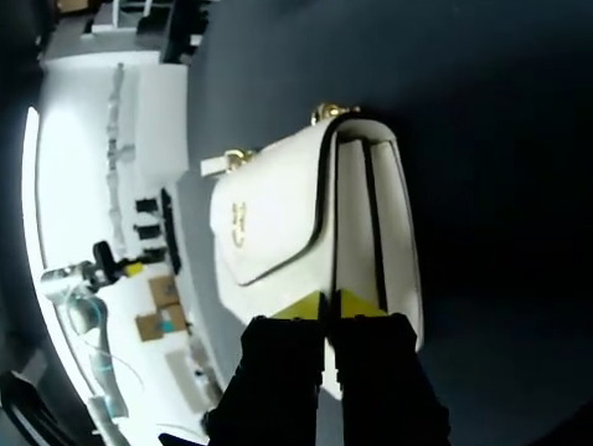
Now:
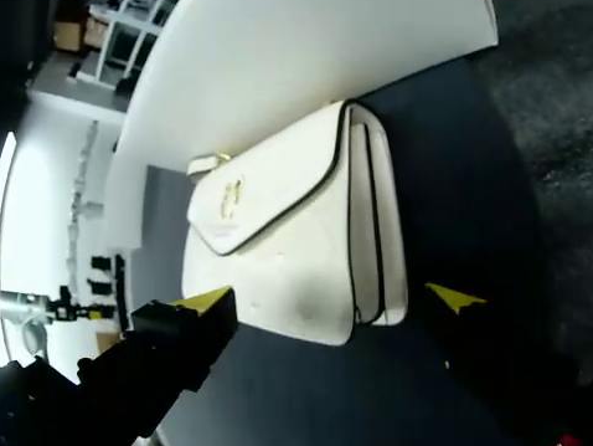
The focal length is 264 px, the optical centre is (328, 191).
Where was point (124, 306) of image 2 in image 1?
[175, 245]
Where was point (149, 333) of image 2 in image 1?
on the gripper
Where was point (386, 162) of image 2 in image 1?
moved
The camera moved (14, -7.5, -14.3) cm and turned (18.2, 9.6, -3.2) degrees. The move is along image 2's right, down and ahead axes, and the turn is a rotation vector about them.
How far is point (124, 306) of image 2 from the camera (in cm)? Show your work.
In image 1: (175, 245)
Lens distortion: too large to triangulate
Depth: about 149.6 cm
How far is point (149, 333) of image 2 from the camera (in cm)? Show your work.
In image 1: it moves with the camera, so can't triangulate
Depth: about 5.7 cm
